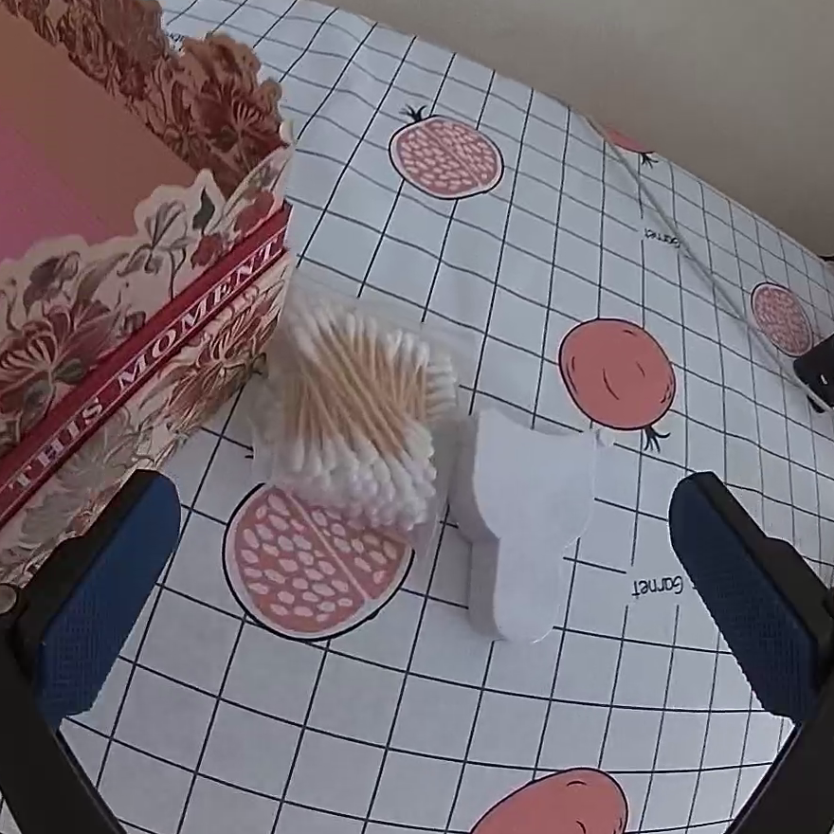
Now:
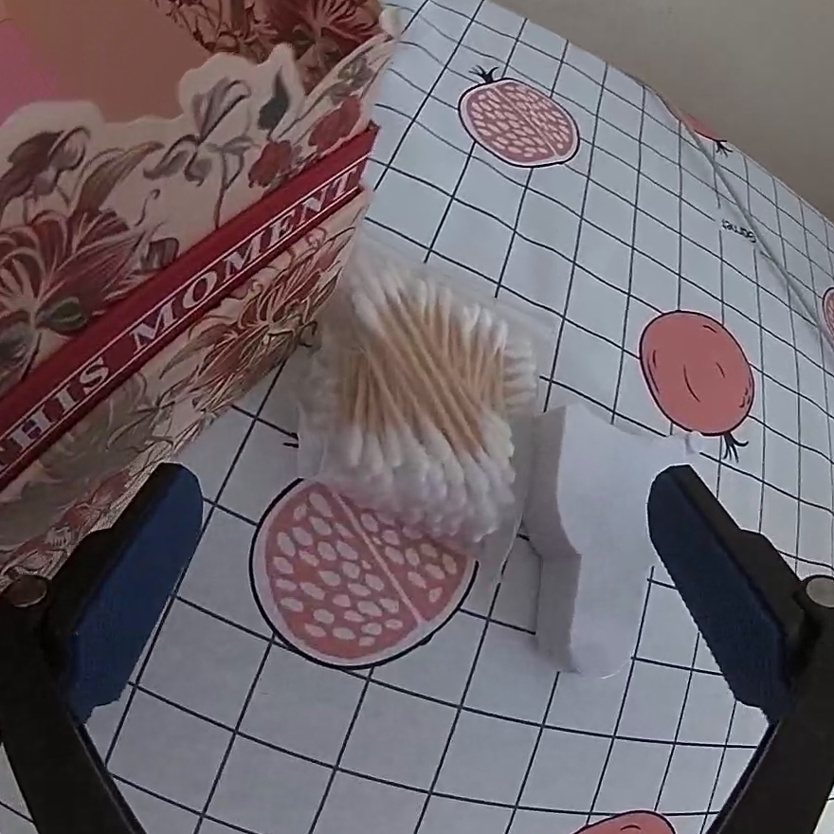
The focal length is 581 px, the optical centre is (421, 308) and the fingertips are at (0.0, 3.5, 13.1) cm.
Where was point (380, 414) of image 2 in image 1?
[318, 427]
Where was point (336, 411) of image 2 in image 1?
[283, 427]
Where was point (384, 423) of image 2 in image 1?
[321, 434]
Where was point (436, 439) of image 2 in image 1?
[365, 445]
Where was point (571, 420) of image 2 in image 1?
[484, 423]
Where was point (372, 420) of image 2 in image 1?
[312, 432]
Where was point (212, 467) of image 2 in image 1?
[188, 478]
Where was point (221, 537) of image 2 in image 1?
[197, 536]
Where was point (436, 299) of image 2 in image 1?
[363, 329]
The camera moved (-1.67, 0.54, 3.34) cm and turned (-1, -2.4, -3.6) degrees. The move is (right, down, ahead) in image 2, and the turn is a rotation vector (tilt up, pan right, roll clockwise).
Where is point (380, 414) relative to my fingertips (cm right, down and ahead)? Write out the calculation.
Match in image 1: (318, 427)
Lens distortion: small
Corrected for the turn = (318, 427) rotated by (1, 2.4, 3.6) degrees = (336, 410)
Parallax in x = 336 - 380 = -44 px
Pixels from centre = 336 - 421 = -85 px
Depth = (focal length * move right - pixels from centre * move ahead) / parallax = (581 * (-1.67) - (-85) * 3.34) / (-44) = (-970.27 - (-283.9)) / (-44) = -686.37 / (-44) = 15.6 cm
Right of the camera = (x - centre x) * depth / focal length = (380 - 421) * 15.6 / 581 = -1.1 cm
Down from the camera = (y - centre y) * depth / focal length = (414 - 308) * 15.6 / 581 = 2.8 cm
Offset = (right, down, depth) - fingertips = (-1.1, 2.8, 15.6) - (0.0, 3.5, 13.1) = (-1.1, -0.7, 2.5) cm
Between the fingers? no
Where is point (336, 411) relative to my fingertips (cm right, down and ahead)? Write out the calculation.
Match in image 1: (283, 427)
Lens distortion: too large to triangulate
Depth by eye ~ 14.6 cm
Right of the camera = (x - centre x) * depth / focal length = (336 - 421) * 14.6 / 581 = -2.1 cm
Down from the camera = (y - centre y) * depth / focal length = (411 - 308) * 14.6 / 581 = 2.6 cm
Offset = (right, down, depth) - fingertips = (-2.1, 2.6, 14.6) - (0.0, 3.5, 13.1) = (-2.1, -0.9, 1.5) cm
Between the fingers? no
